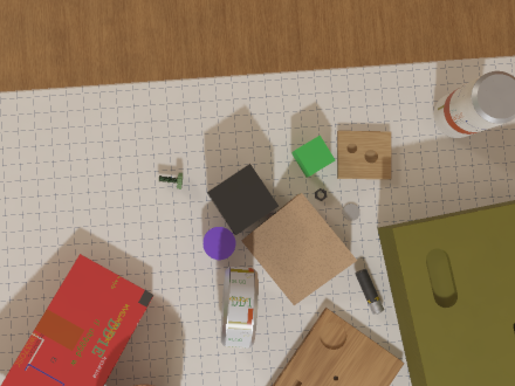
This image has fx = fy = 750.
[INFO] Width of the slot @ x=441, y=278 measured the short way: 2.5 centimetres
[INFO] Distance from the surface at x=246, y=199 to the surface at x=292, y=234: 7.3 centimetres
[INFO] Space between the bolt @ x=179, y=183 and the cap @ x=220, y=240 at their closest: 5.6 centimetres
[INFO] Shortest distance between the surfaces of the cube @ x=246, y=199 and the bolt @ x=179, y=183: 3.0 centimetres
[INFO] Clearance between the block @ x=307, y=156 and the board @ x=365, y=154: 0.7 centimetres
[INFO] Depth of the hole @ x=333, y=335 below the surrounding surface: 0.3 centimetres
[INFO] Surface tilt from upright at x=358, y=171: 90 degrees
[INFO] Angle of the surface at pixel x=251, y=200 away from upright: 90 degrees
